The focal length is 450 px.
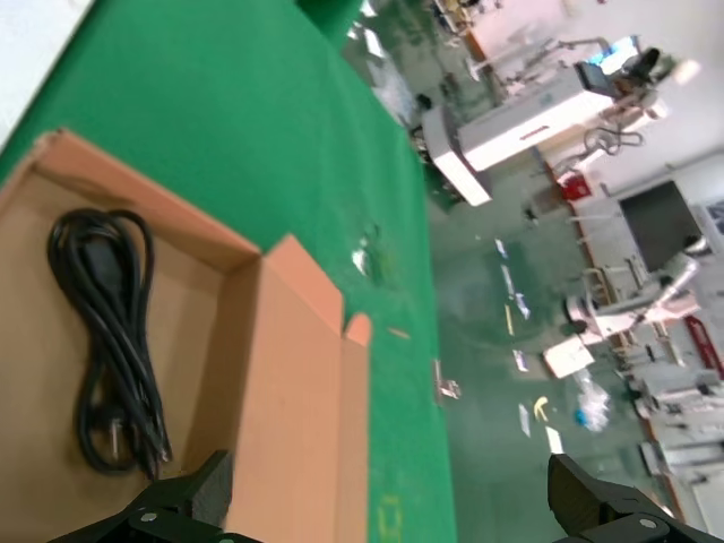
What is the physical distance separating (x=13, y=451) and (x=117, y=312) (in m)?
0.10

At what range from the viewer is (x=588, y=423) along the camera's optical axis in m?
4.31

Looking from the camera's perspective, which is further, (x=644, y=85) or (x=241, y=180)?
(x=644, y=85)

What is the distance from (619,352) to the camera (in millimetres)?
6406

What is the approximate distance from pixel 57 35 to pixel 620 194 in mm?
7911

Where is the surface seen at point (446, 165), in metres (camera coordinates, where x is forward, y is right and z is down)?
(2.955, 0.545, -0.726)

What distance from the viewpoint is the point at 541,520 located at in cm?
270.3

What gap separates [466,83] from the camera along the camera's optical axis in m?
5.46

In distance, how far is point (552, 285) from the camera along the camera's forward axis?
17.417 feet

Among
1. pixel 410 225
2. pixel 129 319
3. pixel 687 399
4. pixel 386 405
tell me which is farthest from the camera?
pixel 687 399

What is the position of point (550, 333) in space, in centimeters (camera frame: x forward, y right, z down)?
(450.0, 189.3, 59.7)

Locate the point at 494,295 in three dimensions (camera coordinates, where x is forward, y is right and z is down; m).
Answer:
(3.554, 1.045, 0.170)

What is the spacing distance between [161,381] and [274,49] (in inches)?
20.21

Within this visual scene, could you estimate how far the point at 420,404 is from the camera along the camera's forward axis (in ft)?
2.07

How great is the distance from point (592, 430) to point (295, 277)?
4.73 metres

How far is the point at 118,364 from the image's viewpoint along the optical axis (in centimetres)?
28.8

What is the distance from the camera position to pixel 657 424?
234.87 inches

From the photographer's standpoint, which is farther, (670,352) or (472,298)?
(670,352)

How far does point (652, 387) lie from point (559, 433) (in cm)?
357.1

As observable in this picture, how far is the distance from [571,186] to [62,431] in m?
8.16

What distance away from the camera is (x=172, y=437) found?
334 mm

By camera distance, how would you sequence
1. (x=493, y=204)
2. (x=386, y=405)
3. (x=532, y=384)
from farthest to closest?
(x=493, y=204) > (x=532, y=384) > (x=386, y=405)

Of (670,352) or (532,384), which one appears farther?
(670,352)
